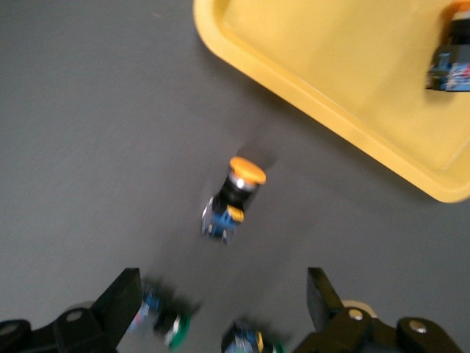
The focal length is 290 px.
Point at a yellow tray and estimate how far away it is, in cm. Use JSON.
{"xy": [348, 60], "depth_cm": 26.5}
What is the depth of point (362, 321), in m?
0.099
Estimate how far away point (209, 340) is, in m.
0.363
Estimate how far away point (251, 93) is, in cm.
26.7
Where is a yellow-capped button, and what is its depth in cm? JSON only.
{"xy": [247, 170], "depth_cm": 26.0}
